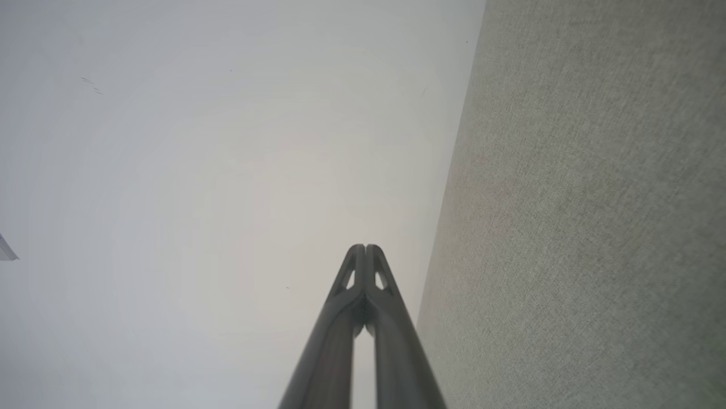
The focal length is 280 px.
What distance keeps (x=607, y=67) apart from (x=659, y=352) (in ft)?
0.461

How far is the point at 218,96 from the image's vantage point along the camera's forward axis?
444 millimetres

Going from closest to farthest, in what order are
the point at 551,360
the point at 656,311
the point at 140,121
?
the point at 656,311
the point at 551,360
the point at 140,121

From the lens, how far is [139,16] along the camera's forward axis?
1.290 ft

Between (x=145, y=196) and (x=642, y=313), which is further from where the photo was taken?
(x=145, y=196)

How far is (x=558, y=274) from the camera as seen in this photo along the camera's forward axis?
179 millimetres

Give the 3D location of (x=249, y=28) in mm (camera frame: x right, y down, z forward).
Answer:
(-170, -265, 414)

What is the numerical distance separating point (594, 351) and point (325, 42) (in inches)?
18.53

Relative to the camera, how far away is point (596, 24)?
0.148m

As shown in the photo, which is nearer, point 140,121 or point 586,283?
point 586,283

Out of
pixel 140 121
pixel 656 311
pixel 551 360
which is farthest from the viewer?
pixel 140 121

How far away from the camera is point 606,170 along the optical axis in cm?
14.4

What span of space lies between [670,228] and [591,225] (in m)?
0.041

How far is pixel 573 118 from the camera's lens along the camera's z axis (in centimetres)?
16.6

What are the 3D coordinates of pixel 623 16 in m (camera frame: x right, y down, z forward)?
(0.130, -0.093, 0.130)

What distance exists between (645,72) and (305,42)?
419 mm

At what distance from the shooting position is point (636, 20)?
0.405ft

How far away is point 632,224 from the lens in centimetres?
13.0

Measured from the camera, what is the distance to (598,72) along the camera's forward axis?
5.80 inches

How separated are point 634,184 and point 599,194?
0.021 meters

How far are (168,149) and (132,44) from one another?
0.533 feet

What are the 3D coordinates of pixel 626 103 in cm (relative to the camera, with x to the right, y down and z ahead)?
(13.0, -4.9, 13.1)

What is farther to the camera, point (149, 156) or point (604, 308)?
point (149, 156)
